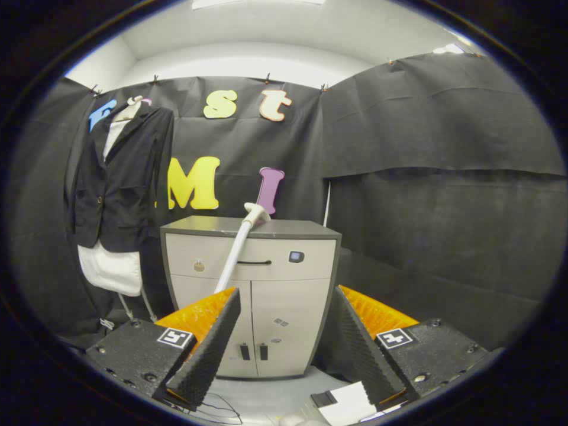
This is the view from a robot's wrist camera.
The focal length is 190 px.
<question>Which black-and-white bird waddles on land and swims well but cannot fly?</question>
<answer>A penguin</answer>
<question>how far apart the surface at x=260, y=186 and the point at x=238, y=248
Measure in centimetres. Return JSON.</question>
<answer>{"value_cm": 63.2}</answer>
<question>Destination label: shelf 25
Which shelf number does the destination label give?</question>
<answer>The label gives shelf 25.</answer>
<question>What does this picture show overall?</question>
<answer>A gripper with two dark jaws faces a light-coloured cabinet in a black-draped space, with colourful letters on the back wall and clothing hanging to one side.</answer>
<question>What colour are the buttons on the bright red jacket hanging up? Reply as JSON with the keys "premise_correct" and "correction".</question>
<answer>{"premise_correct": false, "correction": "The hanging jacket is black, not bright red."}</answer>
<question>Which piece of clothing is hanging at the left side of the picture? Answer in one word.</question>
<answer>Jacket</answer>
<question>Depth-wise, the surface at x=213, y=206 or the black cloth wall at x=439, y=177: which comes first? Return JSON.</question>
<answer>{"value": "black cloth wall at x=439, y=177"}</answer>
